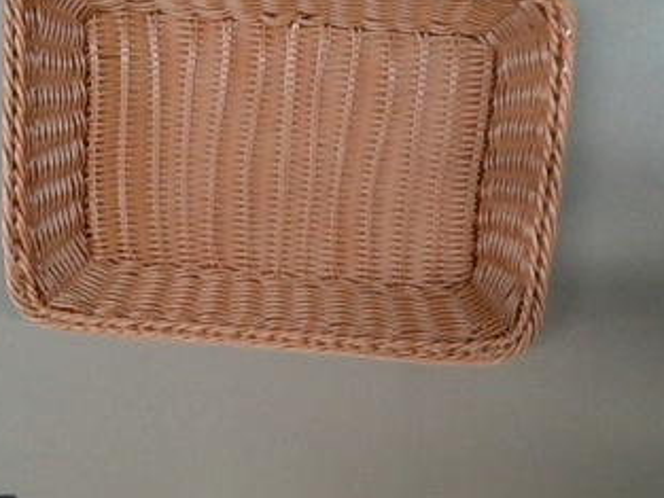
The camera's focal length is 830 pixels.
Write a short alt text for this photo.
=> An empty brown wicker basket on a plain grey surface, seen from above.
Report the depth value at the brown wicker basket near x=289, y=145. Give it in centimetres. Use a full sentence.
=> Relative to the camera, the brown wicker basket near x=289, y=145 sits at a depth of 56.6 centimeters.
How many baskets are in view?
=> There is one basket.
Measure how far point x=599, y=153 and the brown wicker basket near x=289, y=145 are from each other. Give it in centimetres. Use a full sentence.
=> The 3D distance between point x=599, y=153 and the brown wicker basket near x=289, y=145 comes to 21.5 centimeters.
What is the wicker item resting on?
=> A plain grey surface
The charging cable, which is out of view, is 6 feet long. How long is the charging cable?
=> 6 feet
